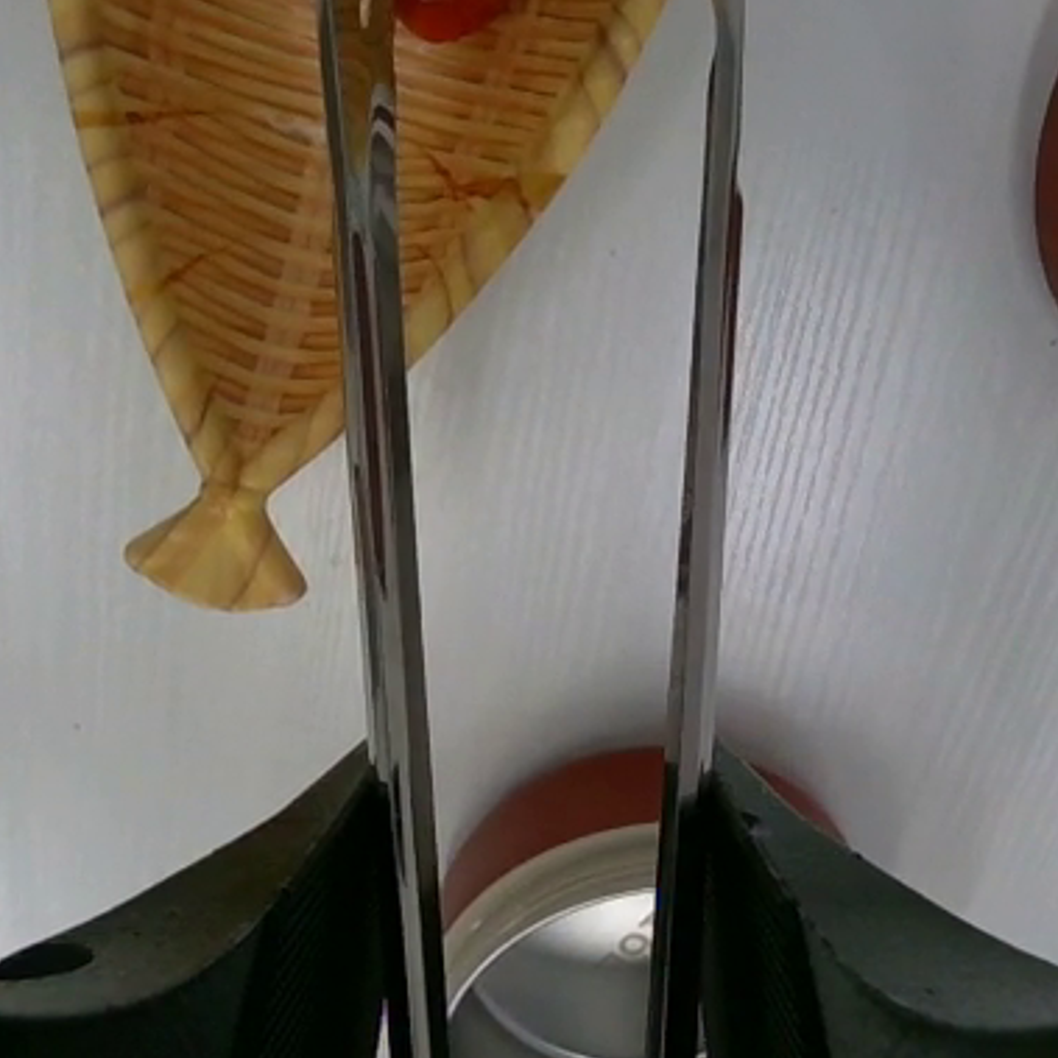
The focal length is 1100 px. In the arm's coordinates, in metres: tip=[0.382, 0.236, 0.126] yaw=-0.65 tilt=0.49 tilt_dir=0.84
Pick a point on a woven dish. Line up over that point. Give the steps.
Woven dish: at (180, 1)
Where the gripper would land: (525, 499)
Error right in the picture ≈ -0.059 m
Error up in the picture ≈ 0.097 m
Picture right, in the arm's axes = (cos(yaw), sin(yaw)) = (cos(-0.65), sin(-0.65)) = (0.796, -0.605)
Picture up, in the arm's axes = (-sin(yaw), cos(yaw)) = (0.605, 0.796)
Move = error right × picture right + error up × picture up = -0.059 × (0.796, -0.605) + 0.097 × (0.605, 0.796) = (0.012, 0.113) m
New position = tip + move = (0.382, 0.236) + (0.012, 0.113) = (0.394, 0.349) m
Distance to move = √(0.012² + 0.113²) = 0.114 m
Lined up already (within 0.02 m)? 0.114 ≥ 0.02, so no
